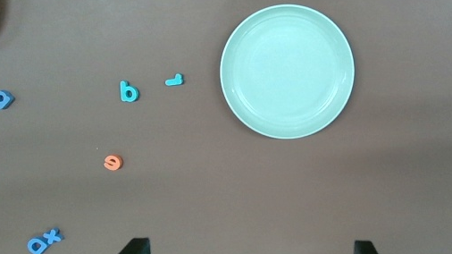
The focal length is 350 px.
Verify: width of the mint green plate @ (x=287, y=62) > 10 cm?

Yep

